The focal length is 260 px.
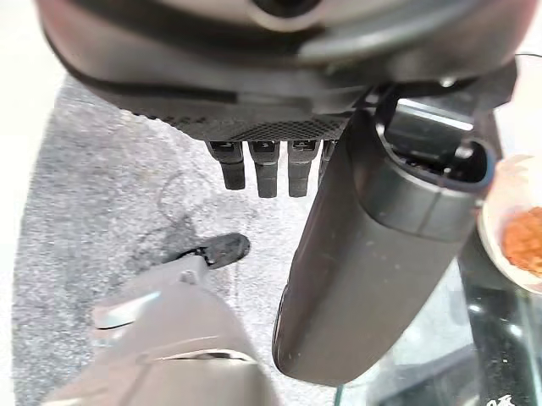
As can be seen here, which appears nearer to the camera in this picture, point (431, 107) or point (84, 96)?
point (431, 107)

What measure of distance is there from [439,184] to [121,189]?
24.46 inches

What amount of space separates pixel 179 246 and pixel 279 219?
23.6 centimetres

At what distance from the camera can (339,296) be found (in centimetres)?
6.2

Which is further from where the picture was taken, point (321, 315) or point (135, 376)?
point (135, 376)

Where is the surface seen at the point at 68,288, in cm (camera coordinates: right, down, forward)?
(-41.8, 14.3, 49.8)

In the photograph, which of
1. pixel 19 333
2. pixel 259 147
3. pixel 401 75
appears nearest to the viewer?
pixel 401 75

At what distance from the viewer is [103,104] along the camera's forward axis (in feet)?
1.792

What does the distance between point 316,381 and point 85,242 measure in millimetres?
589

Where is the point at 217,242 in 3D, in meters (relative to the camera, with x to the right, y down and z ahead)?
(-0.146, 0.062, 0.567)

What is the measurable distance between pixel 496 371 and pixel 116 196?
2.365 feet

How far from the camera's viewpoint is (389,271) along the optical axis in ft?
0.181

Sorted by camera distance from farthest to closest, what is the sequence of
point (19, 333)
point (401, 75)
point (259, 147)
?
point (19, 333), point (259, 147), point (401, 75)

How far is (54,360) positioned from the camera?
0.481m

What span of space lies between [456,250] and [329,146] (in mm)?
81

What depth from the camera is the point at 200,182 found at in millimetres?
588

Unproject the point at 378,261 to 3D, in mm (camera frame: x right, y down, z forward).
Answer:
(20, 10, 54)

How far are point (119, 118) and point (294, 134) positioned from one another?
0.616 metres

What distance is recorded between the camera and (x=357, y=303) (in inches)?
2.42

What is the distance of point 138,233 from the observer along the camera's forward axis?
542 mm

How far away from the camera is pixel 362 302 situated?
61mm

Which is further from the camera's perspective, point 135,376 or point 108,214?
point 108,214

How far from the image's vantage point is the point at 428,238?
0.050m
